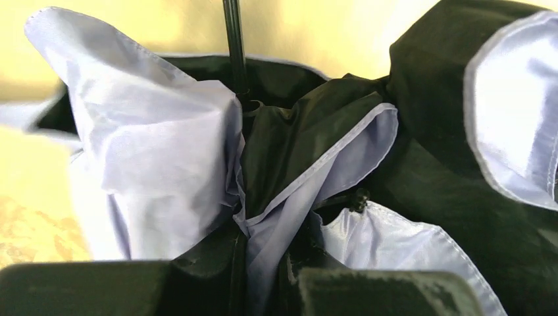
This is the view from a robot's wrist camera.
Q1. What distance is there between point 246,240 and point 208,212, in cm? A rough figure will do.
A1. 2cm

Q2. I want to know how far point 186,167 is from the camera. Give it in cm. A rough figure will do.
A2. 10cm

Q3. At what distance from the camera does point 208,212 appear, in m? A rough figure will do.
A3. 0.10m

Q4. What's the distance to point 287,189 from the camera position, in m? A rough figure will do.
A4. 0.09m

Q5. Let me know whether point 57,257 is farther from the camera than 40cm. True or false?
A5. false

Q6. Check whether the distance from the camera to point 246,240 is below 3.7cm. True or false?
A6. false

